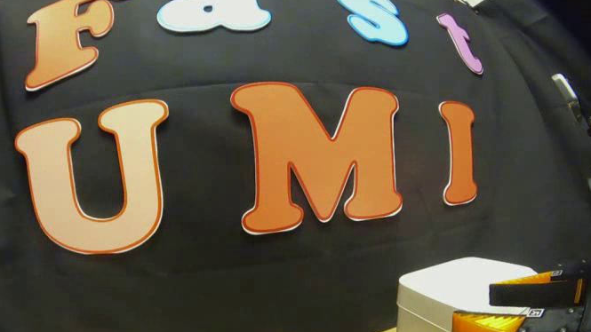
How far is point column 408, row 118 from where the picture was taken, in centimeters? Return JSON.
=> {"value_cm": 64.4}
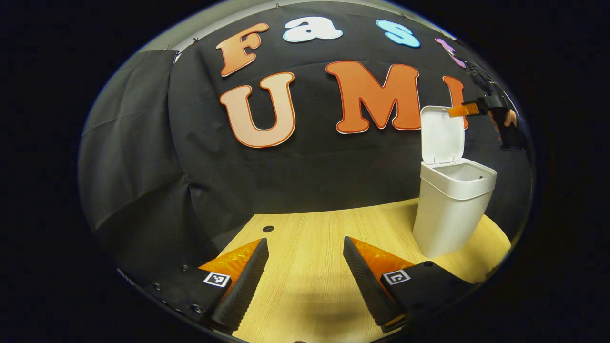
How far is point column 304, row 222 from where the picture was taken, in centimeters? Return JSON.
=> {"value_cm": 63.9}
